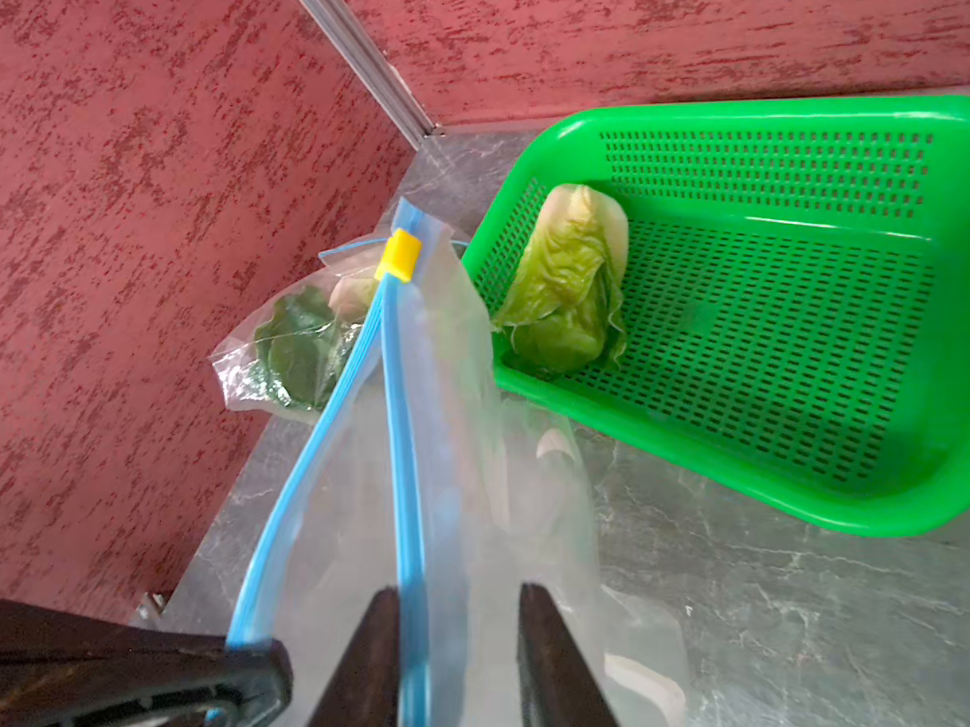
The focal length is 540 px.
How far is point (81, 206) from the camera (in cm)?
56.8
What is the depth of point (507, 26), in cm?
62.7
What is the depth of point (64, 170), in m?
0.553
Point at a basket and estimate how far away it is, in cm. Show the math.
Position in the image: (936, 123)
Edge pixels: (705, 477), (801, 99)
Apparent size = √((801 - 705)² + (477 - 99)²) = 390 px
Actual size ≈ 26.6 cm
Distance = focal length × actual size / apparent size = 540 × 26.6 / 390 = 36.8 cm
